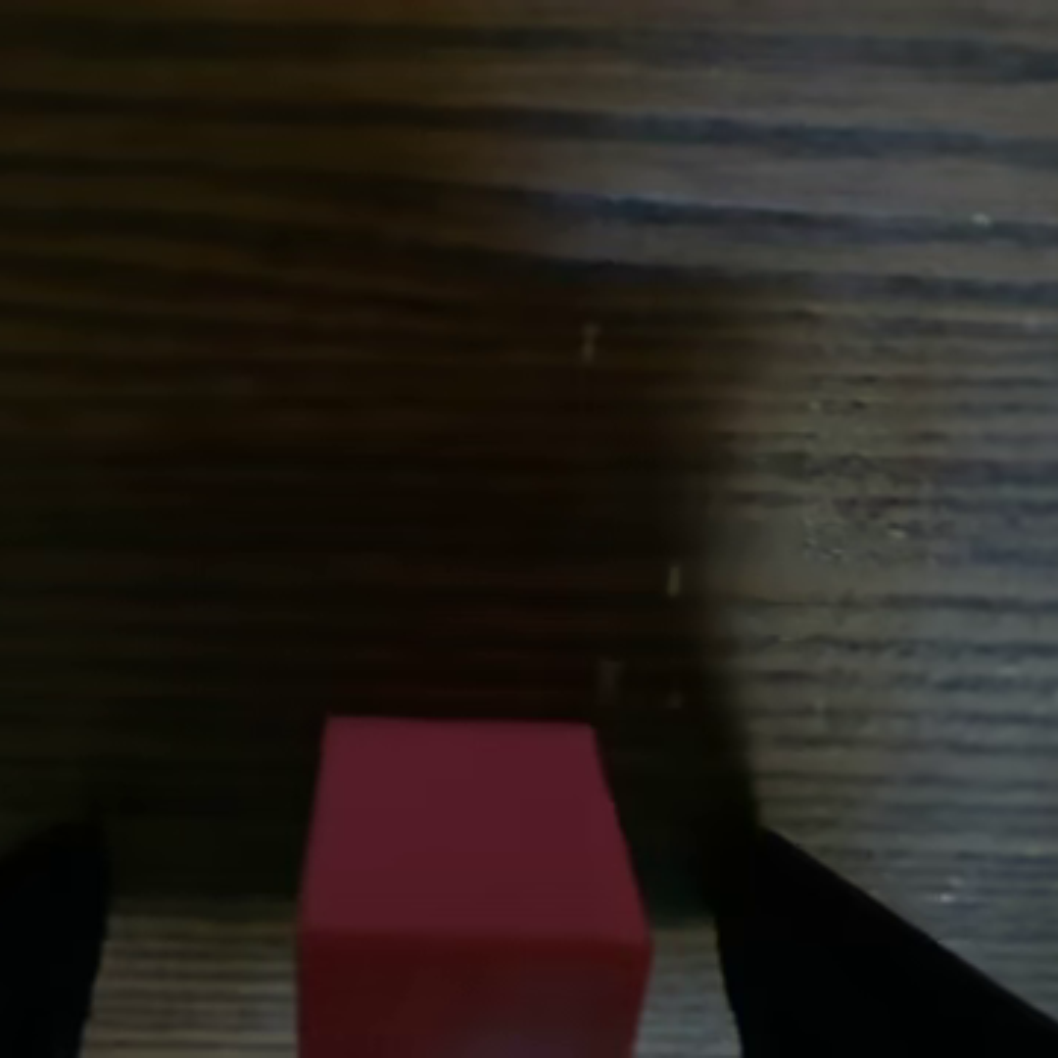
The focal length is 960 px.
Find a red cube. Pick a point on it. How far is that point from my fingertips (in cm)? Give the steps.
Where the fingertips would meet: at (401, 884), depth ≈ 9.6 cm
Red cube: at (474, 927), depth ≈ 6.9 cm
Forward = object depth - fingertip depth = 6.9 - 9.6 = -2.7 cm
Right of the fingertips ≈ 0.5 cm
Down from the fingertips ≈ -0.7 cm
Total distance = √(forward² + right² + down²) = √((-2.7)² + 0.5² + (-0.7)²) = 2.8 cm
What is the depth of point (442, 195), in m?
0.074
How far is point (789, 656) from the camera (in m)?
0.089
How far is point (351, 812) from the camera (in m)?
0.079
